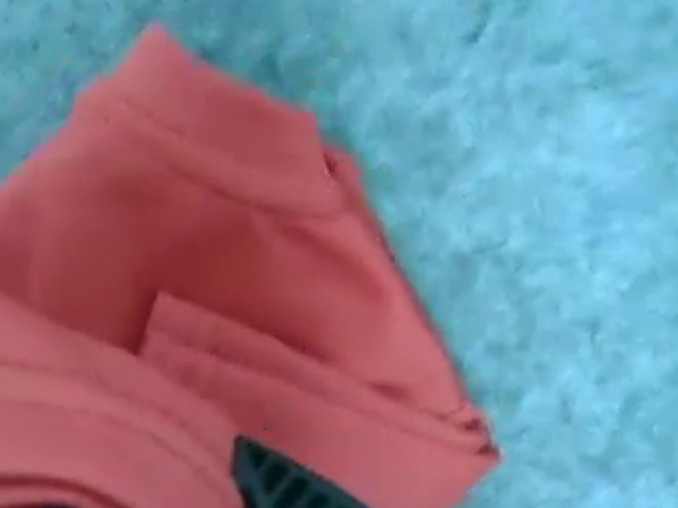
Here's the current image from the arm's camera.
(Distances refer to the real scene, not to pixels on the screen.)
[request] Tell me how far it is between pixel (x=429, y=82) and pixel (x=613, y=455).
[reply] about 104 mm
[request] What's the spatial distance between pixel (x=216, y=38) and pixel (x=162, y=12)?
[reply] about 16 mm
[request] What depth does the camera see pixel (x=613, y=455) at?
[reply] about 228 mm
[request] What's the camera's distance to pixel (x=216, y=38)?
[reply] about 232 mm
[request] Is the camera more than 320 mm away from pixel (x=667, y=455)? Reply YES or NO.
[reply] NO
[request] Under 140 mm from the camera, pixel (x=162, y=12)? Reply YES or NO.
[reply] NO
